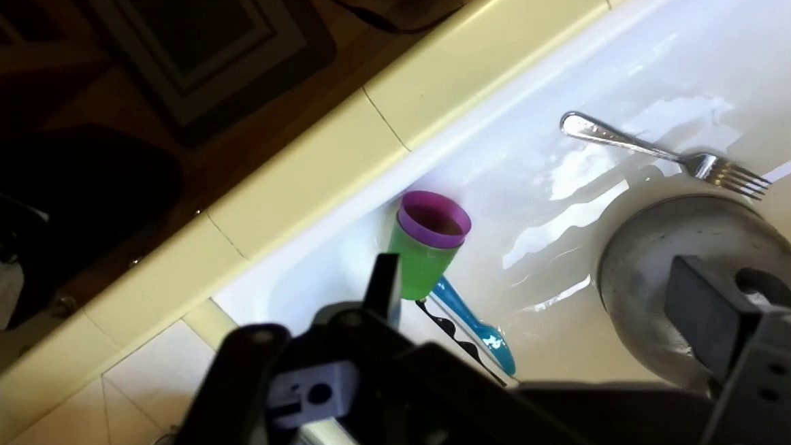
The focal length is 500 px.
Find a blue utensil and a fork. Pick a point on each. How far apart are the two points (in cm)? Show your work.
Blue utensil: pixel (488, 334), depth ≈ 61.0 cm
Fork: pixel (709, 167), depth ≈ 50.4 cm
Difference in the image plane ≈ 28.7 cm
Depth difference = 61.0 − 50.4 = 10.6 cm
Total distance = √(difference in the image plane² + depth difference²) = √(28.7² + 10.6²) = 30.6 cm
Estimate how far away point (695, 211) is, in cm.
48.5
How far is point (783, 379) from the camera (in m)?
0.089
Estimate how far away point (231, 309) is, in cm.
44.7
